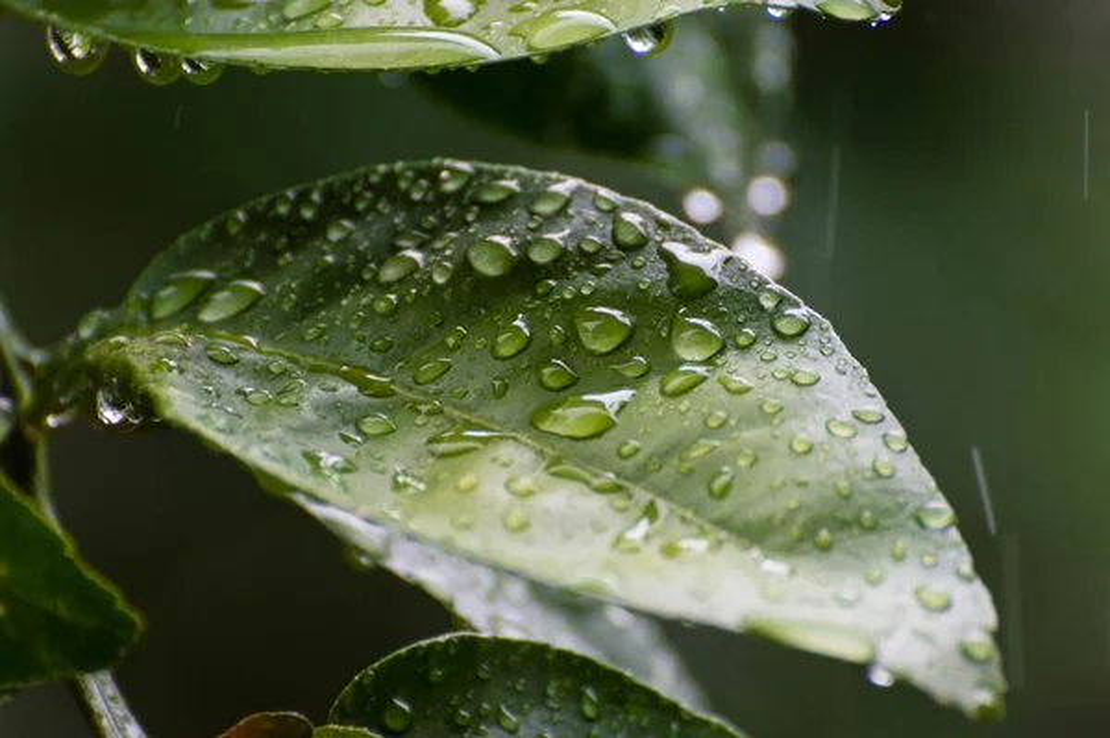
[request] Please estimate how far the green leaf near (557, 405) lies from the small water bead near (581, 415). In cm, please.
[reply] 0.2 cm.
